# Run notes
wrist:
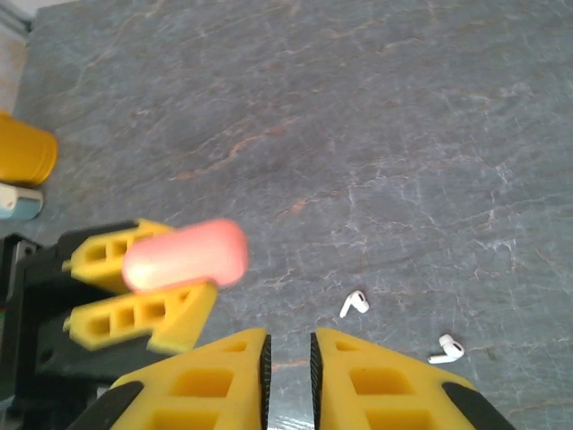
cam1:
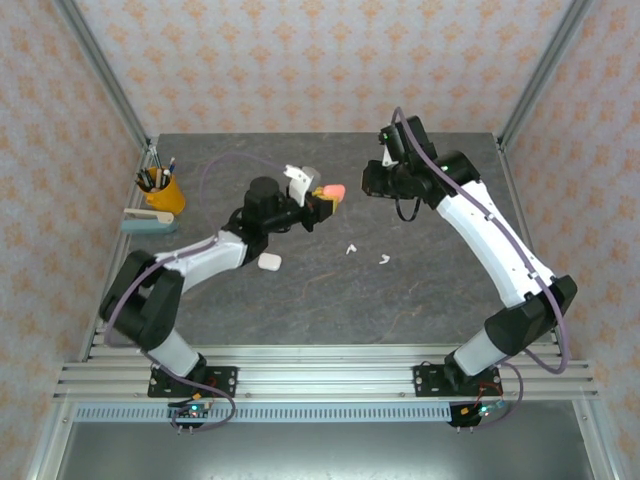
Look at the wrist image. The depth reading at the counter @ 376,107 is 39.0 cm.
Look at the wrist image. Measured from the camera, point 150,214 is 46.7 cm away.
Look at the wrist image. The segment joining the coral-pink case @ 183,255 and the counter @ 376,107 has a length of 30.2 cm.
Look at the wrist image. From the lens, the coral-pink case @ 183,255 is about 16.4 cm away.
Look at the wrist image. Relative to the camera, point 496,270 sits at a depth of 32.4 cm.
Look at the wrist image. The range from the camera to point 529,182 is 32.7 cm.
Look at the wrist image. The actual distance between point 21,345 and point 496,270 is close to 35.4 cm.
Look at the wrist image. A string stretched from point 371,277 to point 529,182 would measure 17.5 cm.
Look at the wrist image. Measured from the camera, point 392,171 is 37.2 cm away.
